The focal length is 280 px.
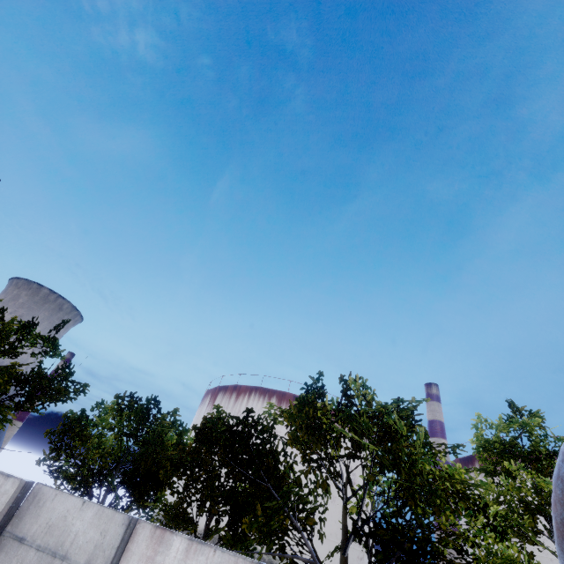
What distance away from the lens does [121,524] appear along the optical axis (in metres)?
6.00

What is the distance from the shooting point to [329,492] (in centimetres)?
1101

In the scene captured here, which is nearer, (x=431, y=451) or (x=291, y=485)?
(x=291, y=485)

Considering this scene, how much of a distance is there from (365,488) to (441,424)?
6512 centimetres

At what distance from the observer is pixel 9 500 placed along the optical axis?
6.32 m

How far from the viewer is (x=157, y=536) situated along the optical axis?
19.1 ft

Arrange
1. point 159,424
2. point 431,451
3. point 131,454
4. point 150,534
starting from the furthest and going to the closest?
point 131,454 > point 159,424 > point 431,451 > point 150,534

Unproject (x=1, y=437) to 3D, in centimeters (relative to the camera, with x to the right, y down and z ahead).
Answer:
(-7676, 4254, 7712)

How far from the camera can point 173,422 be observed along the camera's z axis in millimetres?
14352

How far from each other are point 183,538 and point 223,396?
7561 centimetres

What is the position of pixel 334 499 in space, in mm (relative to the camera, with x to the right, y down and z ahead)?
(11110, 46026, 59750)

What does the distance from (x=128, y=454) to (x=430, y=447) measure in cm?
1480

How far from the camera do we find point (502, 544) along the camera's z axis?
993cm

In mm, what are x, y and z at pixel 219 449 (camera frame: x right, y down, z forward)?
(-2212, 5976, 10039)

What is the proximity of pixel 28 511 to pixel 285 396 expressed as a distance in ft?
223

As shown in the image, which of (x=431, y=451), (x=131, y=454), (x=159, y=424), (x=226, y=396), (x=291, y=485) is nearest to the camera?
(x=291, y=485)

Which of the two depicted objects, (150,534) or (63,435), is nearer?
(150,534)

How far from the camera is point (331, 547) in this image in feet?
180

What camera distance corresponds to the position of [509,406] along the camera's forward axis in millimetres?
12055

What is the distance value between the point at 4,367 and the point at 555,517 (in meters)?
17.0

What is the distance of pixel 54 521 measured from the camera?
6180mm

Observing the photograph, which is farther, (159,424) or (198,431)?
(159,424)

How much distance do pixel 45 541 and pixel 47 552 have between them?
0.75 feet
